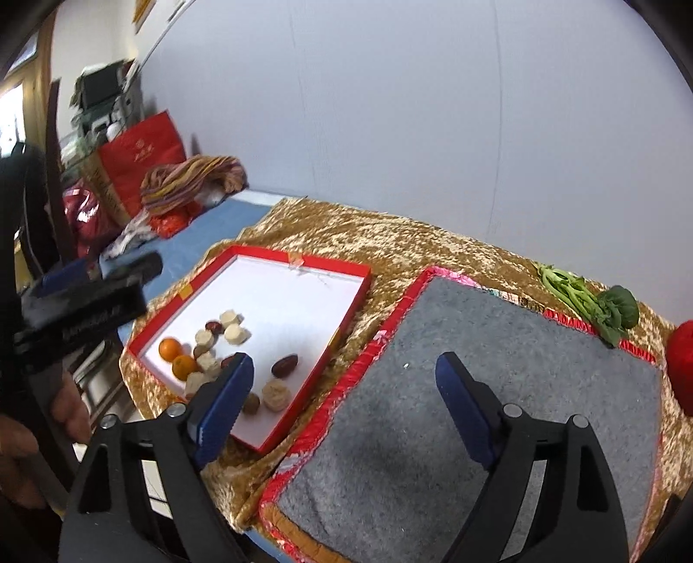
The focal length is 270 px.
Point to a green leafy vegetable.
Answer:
(598,303)

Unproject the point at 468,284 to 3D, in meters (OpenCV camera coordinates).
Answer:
(0.164, -0.004, 0.325)

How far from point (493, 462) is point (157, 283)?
55.4 centimetres

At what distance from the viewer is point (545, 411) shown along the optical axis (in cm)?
19.3

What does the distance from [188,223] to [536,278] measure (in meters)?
0.794

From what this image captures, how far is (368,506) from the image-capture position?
6.11 inches

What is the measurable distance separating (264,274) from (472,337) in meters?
0.308

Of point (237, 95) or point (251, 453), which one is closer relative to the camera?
point (251, 453)

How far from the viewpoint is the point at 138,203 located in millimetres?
590

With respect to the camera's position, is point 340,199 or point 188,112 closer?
point 340,199

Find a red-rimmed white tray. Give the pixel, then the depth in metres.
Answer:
(366, 277), 0.336 metres

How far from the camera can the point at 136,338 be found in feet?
0.950

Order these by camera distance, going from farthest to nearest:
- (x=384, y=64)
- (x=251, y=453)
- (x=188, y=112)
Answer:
(x=188, y=112), (x=384, y=64), (x=251, y=453)

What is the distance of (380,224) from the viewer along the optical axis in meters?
0.460

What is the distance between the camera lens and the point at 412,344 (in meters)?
0.275

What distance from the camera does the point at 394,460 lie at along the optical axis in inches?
7.36

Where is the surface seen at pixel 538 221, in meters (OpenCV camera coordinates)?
(0.305, -0.103, 0.328)

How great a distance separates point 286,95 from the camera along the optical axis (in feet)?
1.496

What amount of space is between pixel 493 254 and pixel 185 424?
1.443ft

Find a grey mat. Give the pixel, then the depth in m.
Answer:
(498, 381), 0.231 m
